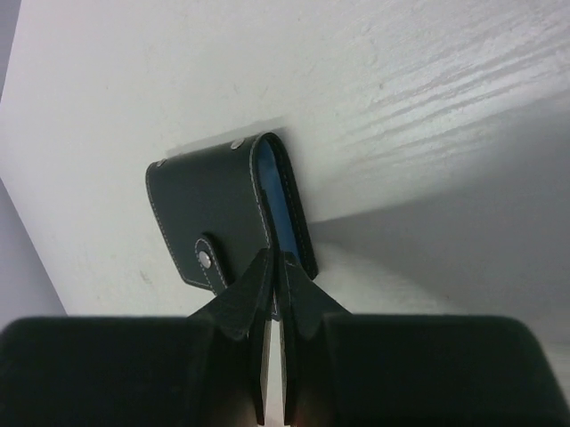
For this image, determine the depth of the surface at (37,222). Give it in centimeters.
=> 57.3
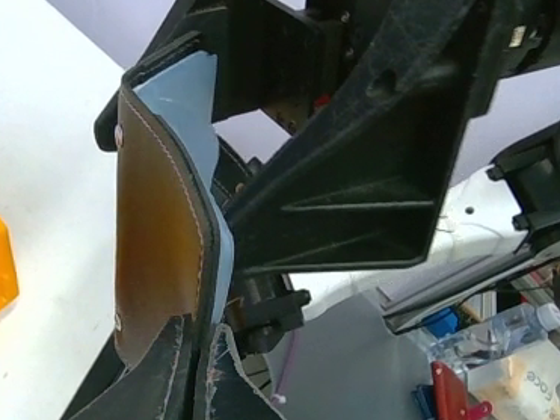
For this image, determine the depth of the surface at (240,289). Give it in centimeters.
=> 49.7
